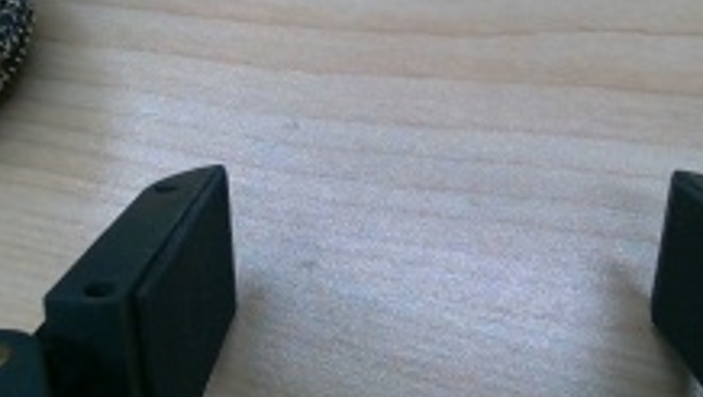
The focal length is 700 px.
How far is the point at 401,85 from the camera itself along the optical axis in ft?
0.42

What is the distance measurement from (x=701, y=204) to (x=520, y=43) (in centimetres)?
5.9

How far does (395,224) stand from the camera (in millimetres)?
113

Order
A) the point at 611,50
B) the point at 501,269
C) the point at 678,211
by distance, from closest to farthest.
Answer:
1. the point at 678,211
2. the point at 501,269
3. the point at 611,50

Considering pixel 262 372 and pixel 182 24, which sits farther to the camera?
pixel 182 24

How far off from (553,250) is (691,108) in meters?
0.04

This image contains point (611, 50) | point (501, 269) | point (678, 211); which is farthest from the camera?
point (611, 50)

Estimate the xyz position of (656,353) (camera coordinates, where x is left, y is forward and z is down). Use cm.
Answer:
(-4.5, 10.2, 2.3)

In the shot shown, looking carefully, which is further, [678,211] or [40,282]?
[40,282]

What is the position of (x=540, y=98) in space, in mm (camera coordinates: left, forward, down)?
(-34, 125, -18)

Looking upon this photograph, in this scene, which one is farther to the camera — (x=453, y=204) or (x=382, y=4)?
(x=382, y=4)

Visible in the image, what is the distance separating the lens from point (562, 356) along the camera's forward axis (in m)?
0.10

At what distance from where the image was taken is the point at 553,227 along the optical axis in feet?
0.37

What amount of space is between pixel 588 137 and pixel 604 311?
0.105 ft

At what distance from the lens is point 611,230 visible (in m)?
0.11

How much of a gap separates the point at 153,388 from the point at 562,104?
0.09m

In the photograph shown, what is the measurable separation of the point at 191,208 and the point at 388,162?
45 millimetres

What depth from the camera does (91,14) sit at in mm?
137

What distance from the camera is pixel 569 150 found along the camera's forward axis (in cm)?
11.9

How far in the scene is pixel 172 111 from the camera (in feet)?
0.41

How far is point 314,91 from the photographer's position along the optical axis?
0.13 meters

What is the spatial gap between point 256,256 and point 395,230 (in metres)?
0.02

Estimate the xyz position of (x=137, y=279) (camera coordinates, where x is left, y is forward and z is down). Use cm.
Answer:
(2.0, 6.7, 0.8)
